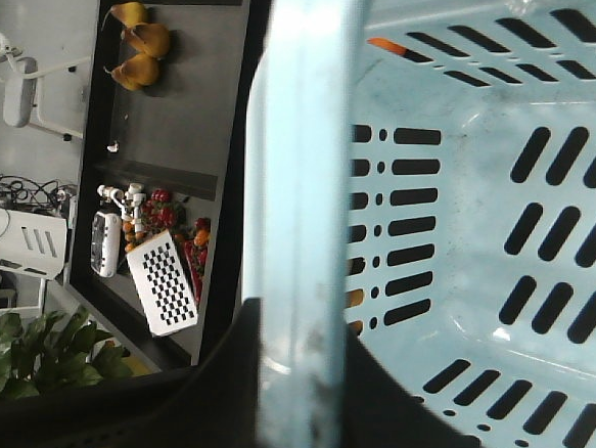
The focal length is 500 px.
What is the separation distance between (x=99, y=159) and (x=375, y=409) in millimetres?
1442

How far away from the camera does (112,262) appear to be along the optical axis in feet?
4.236

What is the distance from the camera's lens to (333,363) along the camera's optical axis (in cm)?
8.3

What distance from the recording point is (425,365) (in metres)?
0.286

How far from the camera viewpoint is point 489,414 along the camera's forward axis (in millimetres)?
254

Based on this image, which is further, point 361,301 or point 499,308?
point 499,308

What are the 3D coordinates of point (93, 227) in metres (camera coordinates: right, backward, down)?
(-0.565, -1.399, 0.011)

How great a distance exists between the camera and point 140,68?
3.871ft

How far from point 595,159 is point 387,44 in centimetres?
12.9

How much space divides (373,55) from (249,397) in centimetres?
17.9

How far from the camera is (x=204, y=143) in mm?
1068

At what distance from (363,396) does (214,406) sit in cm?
2.3

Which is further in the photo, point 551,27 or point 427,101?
point 427,101

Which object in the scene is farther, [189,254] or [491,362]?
[189,254]

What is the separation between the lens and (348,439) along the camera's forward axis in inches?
2.81

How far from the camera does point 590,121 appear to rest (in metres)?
0.256

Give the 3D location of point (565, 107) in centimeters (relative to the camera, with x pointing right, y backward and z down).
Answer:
(13.7, -26.4, -5.9)
